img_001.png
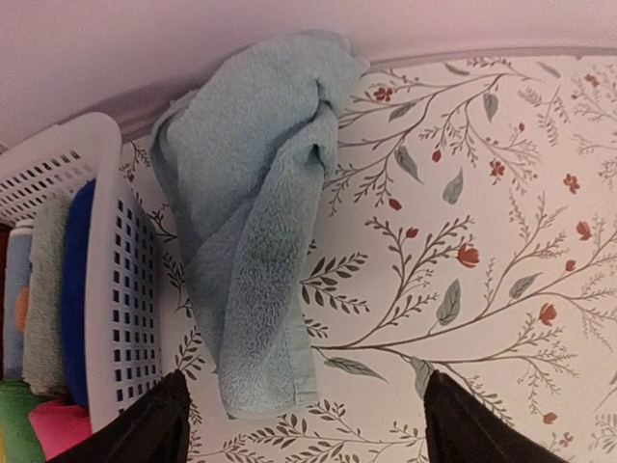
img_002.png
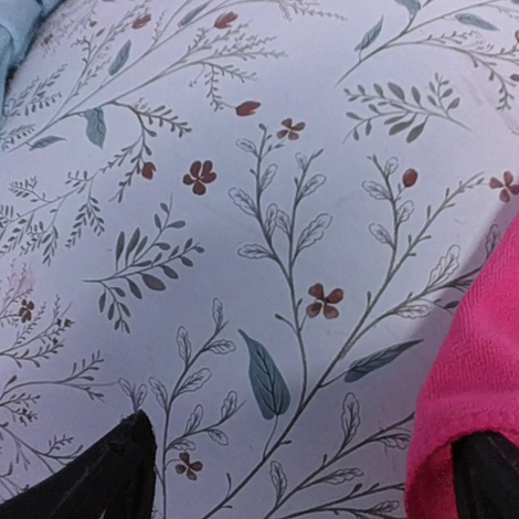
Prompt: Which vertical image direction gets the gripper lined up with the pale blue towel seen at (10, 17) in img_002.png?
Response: up

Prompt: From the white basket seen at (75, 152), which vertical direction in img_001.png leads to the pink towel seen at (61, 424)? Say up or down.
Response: down

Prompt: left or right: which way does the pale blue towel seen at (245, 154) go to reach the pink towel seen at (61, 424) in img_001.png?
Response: left

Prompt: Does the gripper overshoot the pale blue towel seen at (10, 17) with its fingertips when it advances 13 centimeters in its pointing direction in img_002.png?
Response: no

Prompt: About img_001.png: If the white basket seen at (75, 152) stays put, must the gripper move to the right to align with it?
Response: no

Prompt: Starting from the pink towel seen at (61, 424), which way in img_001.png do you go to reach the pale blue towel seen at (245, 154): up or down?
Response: up

